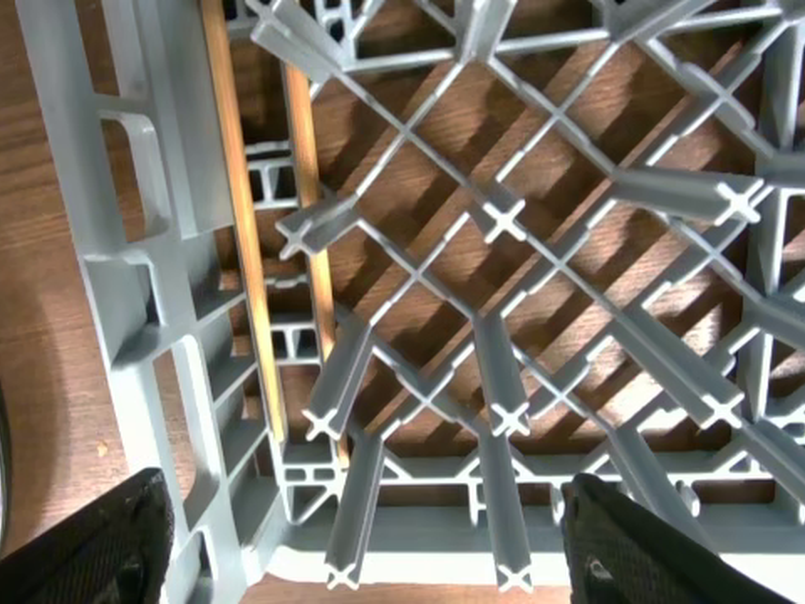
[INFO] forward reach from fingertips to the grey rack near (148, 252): 7.9 centimetres.
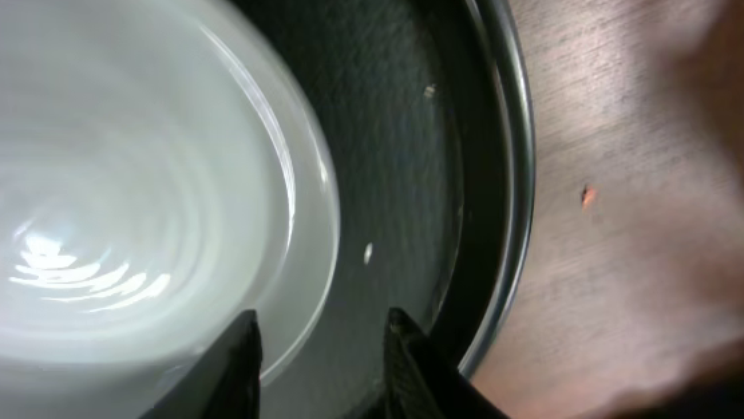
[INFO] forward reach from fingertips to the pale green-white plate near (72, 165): 5.0 centimetres.
